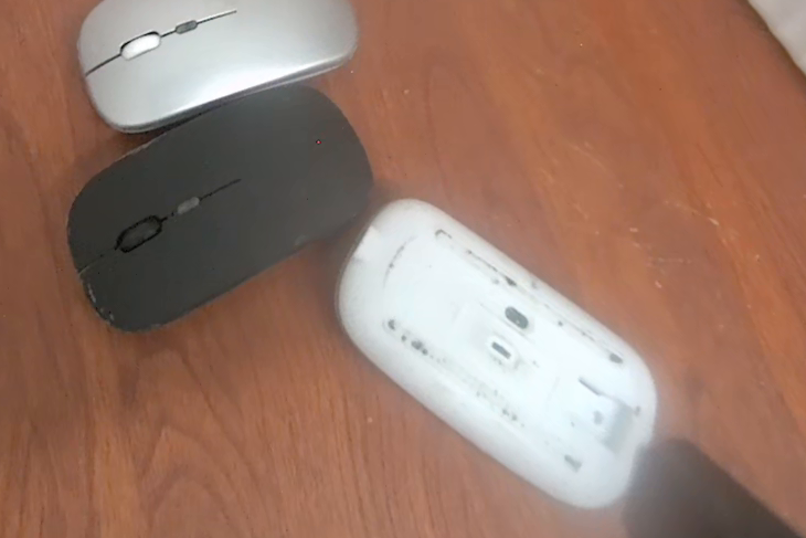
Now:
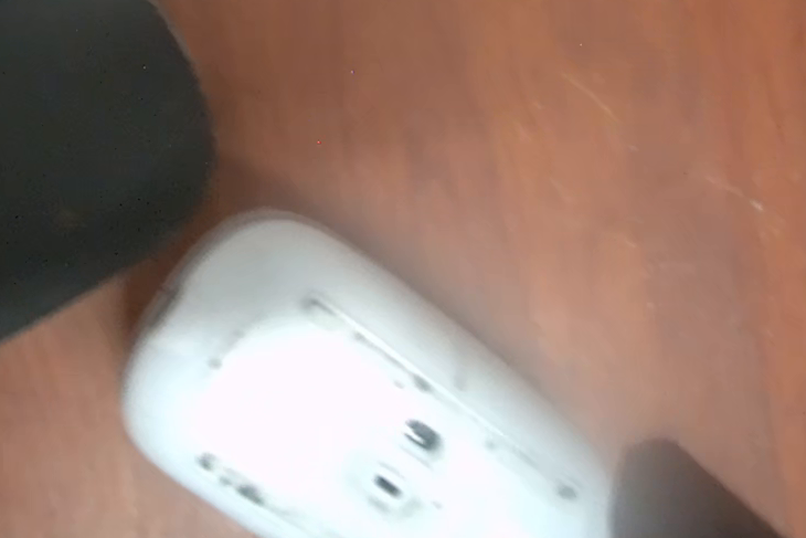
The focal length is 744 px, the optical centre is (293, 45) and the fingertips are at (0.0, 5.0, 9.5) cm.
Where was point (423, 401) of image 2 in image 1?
[513, 294]
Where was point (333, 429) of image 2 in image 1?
[462, 309]
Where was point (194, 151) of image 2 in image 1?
[362, 171]
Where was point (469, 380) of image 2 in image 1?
[539, 287]
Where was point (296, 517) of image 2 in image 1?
[448, 364]
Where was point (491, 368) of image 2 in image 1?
[553, 289]
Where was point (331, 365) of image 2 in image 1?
[455, 269]
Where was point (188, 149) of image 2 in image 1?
[359, 168]
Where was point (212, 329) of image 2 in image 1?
[386, 245]
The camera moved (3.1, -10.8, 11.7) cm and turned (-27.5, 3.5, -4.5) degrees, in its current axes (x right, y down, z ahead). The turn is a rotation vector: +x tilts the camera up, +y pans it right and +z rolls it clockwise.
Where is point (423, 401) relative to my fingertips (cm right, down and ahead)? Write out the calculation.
Same point in image 1: (513, 294)
Lens distortion: small
Without the rotation = (513, 294) rotated by (27.5, -3.5, 4.5) degrees = (450, -60)
Parallax in y = -60 - 401 = -461 px
Pixels from centre = -60 - 45 = -105 px
Depth = (focal length · move down - pixels from centre · move ahead) / parallax = (744 · (-10.8) - (-105) · 11.7) / (-461) = (-8035.2 - (-1228.5)) / (-461) = -6806.7 / (-461) = 14.8 cm
Right of the camera ≈ 2.6 cm
Down from the camera ≈ 6.6 cm
Offset = (right, down, depth) - fingertips = (2.6, 6.6, 14.8) - (0.0, 5.0, 9.5) = (2.6, 1.6, 5.3) cm
Between the fingers? no
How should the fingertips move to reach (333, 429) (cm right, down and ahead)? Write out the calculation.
Same point in image 1: (462, 309)
Lens distortion: small
Without the rotation = (462, 309) rotated by (27.5, -3.5, 4.5) degrees = (401, -50)
Parallax in y = -50 - 429 = -479 px
Pixels from centre = -50 - 45 = -95 px
Depth = (focal length · move down - pixels from centre · move ahead) / parallax = (744 · (-10.8) - (-95) · 11.7) / (-479) = (-8035.2 - (-1111.5)) / (-479) = -6923.7 / (-479) = 14.5 cm
Right of the camera ≈ 0.8 cm
Down from the camera ≈ 7.0 cm
Offset = (right, down, depth) - fingertips = (0.8, 7.0, 14.5) - (0.0, 5.0, 9.5) = (0.8, 2.0, 5.0) cm
Between the fingers? no
